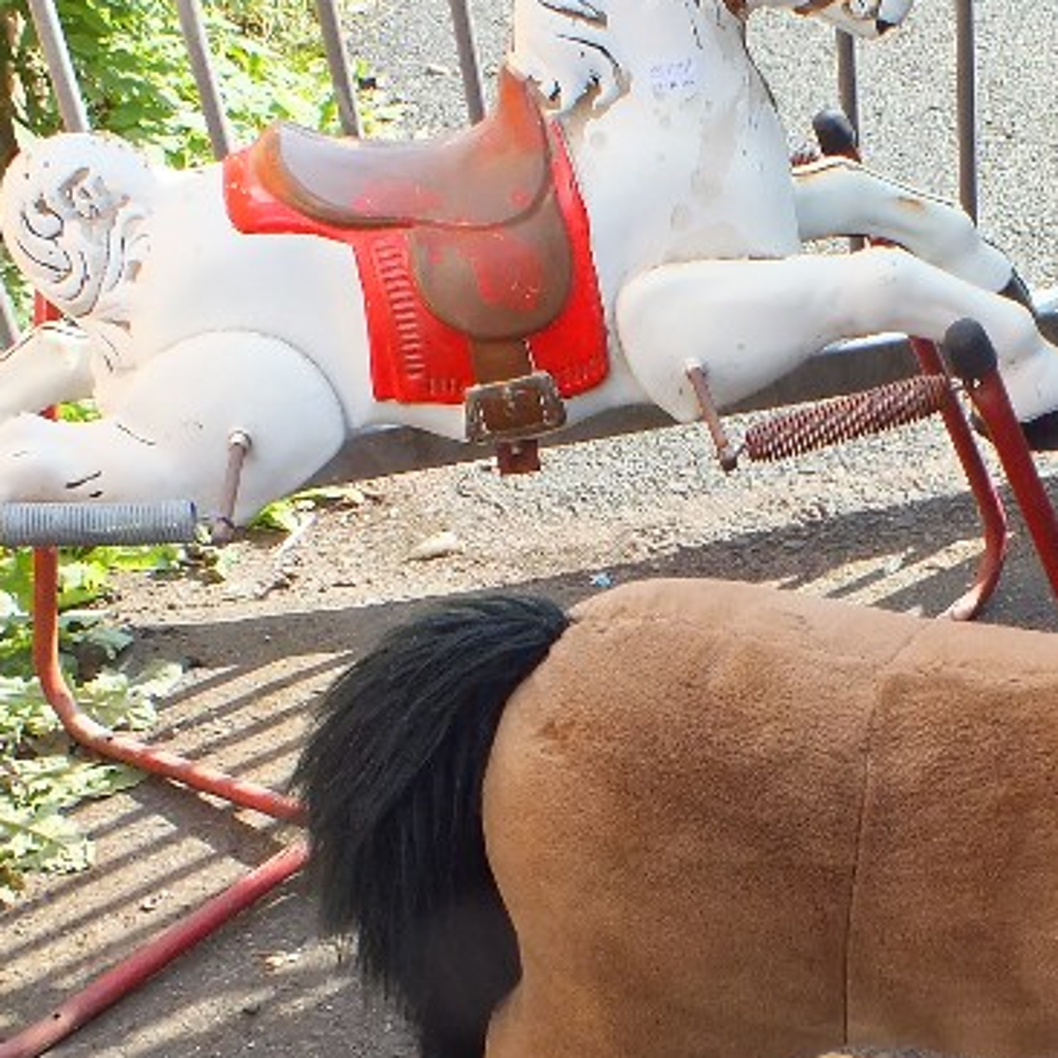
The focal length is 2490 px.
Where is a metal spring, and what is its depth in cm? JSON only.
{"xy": [845, 417], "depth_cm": 145.4}
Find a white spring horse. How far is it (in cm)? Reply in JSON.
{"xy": [487, 206], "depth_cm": 145.2}
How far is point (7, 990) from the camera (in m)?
1.699
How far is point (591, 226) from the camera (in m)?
1.455
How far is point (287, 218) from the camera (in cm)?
144.5
